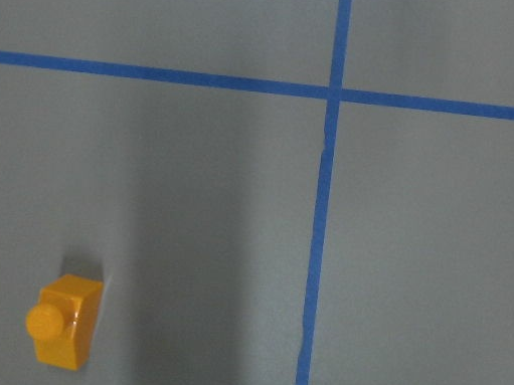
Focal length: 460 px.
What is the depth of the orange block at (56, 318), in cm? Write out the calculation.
Actual size ≈ 4.8 cm
Opposite edges: (28, 313), (93, 326)
Size in pixels = √((93 − 28)² + (326 − 313)²) = 66 px
Depth = focal length × actual size ÷ size in pixels = 460 × 4.8 ÷ 66 = 33.5 cm
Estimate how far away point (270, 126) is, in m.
0.359
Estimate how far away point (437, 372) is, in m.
0.357
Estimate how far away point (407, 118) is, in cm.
35.7
